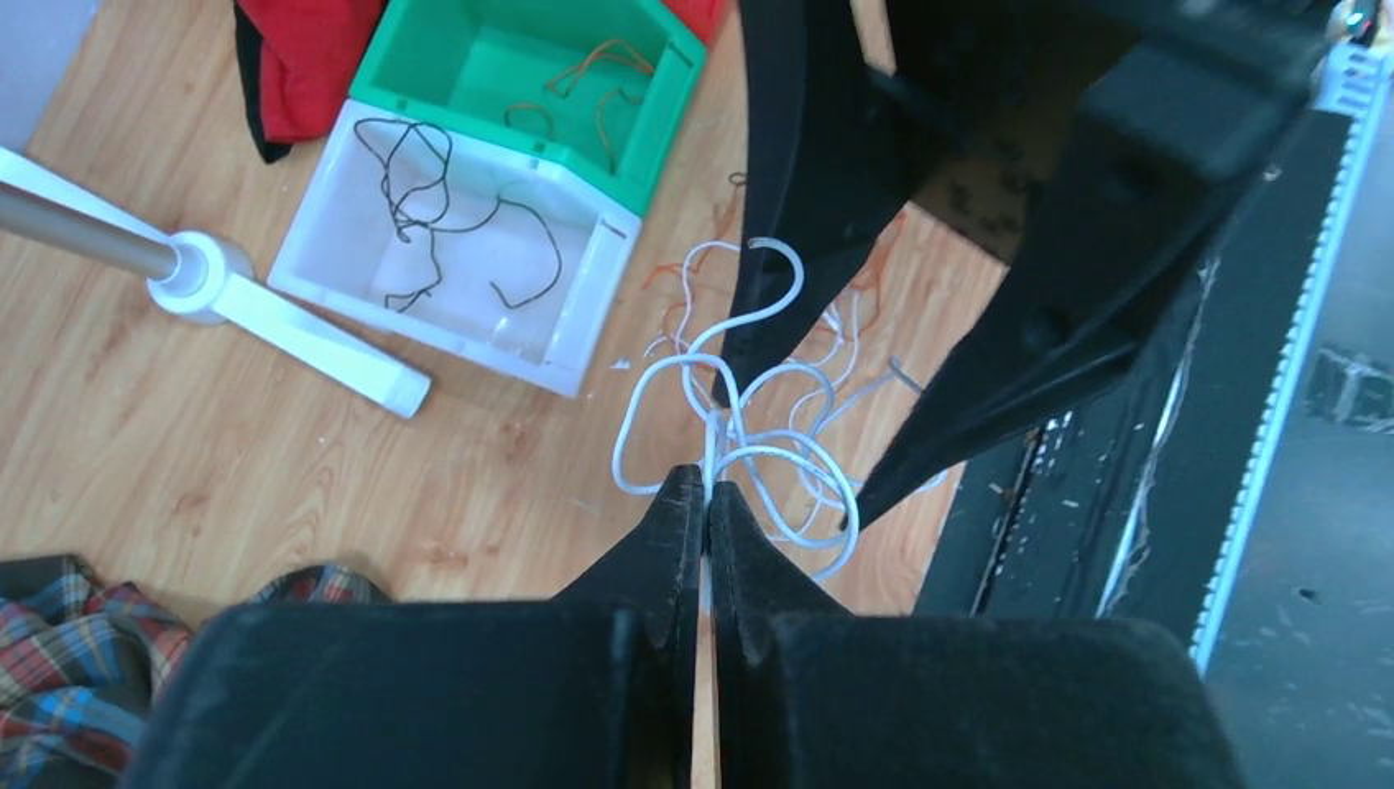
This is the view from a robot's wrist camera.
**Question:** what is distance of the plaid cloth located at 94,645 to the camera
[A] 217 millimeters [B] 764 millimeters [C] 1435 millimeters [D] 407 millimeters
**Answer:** D

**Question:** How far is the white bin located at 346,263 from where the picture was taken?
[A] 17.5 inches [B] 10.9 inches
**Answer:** A

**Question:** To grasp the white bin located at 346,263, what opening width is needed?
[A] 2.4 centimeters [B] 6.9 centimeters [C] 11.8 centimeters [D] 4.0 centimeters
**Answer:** C

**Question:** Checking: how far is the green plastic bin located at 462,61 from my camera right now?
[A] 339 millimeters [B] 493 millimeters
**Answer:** B

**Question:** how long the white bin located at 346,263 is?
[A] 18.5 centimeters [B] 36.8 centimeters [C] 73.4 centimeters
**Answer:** A

